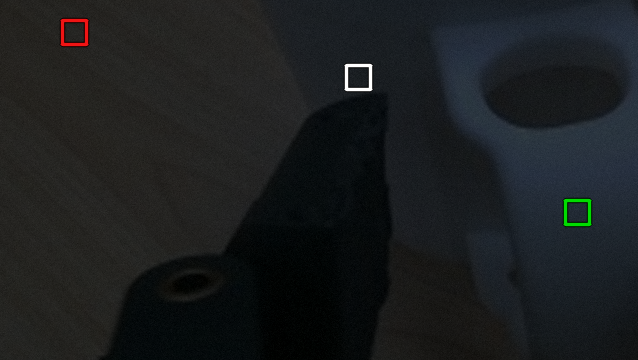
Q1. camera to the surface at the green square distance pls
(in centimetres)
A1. 8 cm.

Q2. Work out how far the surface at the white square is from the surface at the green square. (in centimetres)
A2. 3 cm.

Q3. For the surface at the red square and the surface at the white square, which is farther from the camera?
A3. The surface at the red square.

